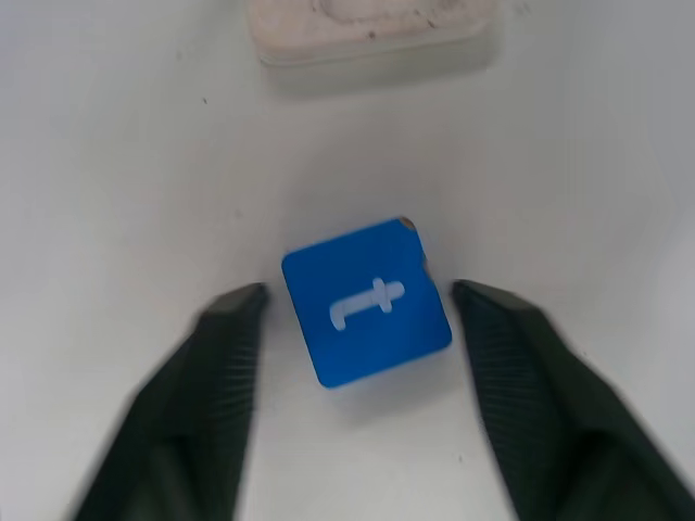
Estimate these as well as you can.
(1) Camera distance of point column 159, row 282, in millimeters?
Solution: 103 millimeters
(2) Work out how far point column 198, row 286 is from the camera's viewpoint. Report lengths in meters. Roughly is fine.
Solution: 0.10 meters
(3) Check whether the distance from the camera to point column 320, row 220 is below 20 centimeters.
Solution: yes
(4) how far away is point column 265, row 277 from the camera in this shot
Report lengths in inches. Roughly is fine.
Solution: 4 inches
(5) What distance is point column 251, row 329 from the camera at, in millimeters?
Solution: 89 millimeters
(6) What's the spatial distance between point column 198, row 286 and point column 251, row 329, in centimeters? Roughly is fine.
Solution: 2 centimeters
